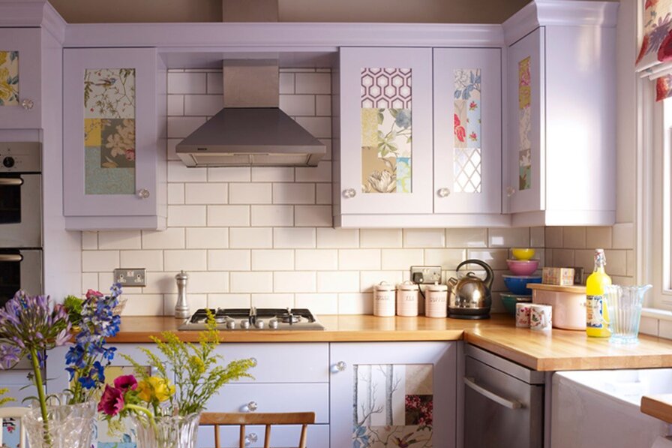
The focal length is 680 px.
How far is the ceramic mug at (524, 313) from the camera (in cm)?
291.9
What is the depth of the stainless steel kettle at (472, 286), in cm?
327.0
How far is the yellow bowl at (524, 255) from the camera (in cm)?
335.5
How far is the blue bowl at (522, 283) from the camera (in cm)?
334.2
